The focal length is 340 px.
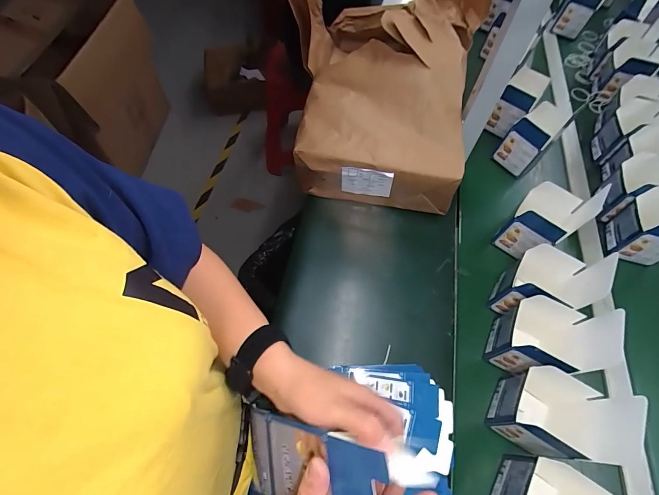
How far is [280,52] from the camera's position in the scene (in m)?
1.675

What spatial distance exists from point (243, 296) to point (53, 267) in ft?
0.599

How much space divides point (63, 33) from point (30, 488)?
1.772 meters

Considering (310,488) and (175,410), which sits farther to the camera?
(310,488)

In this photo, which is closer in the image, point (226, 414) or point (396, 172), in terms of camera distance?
point (226, 414)

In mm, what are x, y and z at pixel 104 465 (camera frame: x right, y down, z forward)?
(-118, 114, 179)

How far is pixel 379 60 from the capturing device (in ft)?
2.269

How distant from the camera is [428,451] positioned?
0.445m

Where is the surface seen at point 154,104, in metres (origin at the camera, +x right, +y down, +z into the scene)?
(-0.820, -0.671, 1.604)

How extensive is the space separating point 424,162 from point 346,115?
0.614 ft

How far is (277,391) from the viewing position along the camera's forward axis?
295mm

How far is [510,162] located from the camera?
743mm

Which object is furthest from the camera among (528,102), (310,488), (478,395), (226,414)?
(528,102)

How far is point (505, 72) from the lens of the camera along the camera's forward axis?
0.537 metres

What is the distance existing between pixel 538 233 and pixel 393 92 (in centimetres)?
38.1

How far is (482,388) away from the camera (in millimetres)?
569

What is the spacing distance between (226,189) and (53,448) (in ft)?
4.995

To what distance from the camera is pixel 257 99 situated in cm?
183.0

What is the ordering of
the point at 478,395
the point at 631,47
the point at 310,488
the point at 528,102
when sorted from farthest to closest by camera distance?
the point at 631,47
the point at 528,102
the point at 478,395
the point at 310,488

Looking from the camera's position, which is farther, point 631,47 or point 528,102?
point 631,47

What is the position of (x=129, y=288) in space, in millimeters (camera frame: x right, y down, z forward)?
(-124, 26, 212)

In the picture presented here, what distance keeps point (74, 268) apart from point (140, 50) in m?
1.714

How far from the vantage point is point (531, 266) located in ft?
1.896
